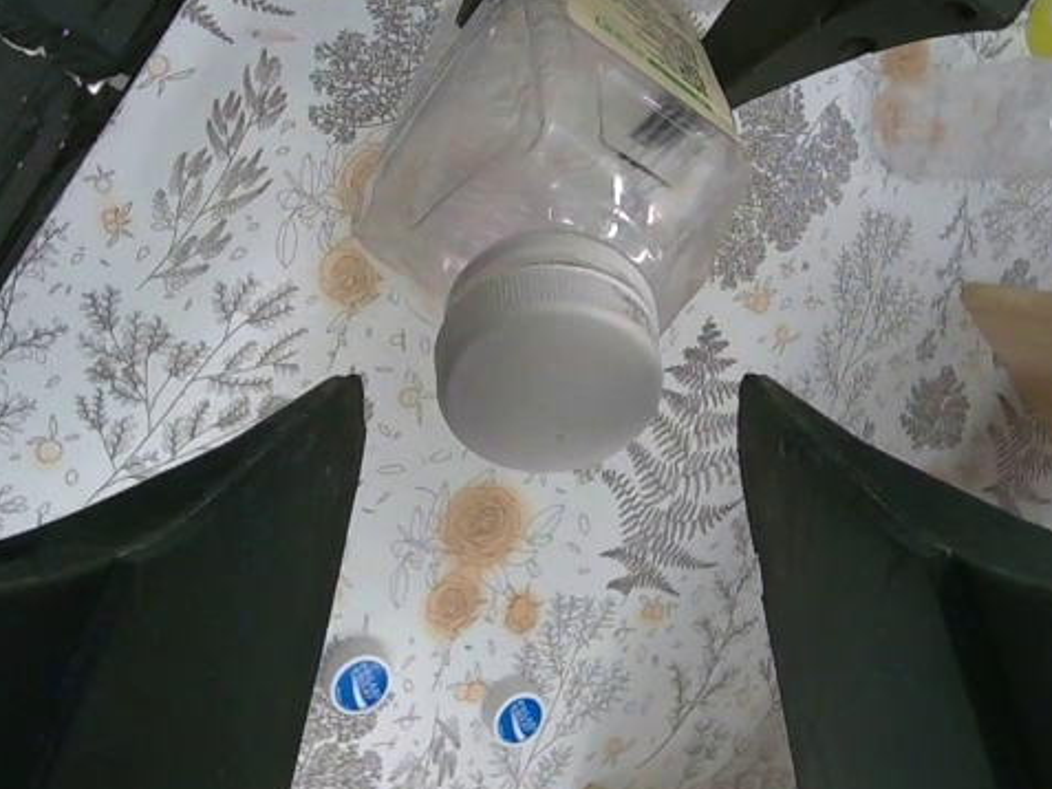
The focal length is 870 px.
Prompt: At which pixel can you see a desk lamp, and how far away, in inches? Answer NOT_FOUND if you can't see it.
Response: NOT_FOUND

Prompt: Not the length, the width: how wide is the white cap located at <552, 353>? Answer NOT_FOUND if you can't see it.
Response: 1.5 inches.

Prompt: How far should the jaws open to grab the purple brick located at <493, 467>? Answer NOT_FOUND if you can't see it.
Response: NOT_FOUND

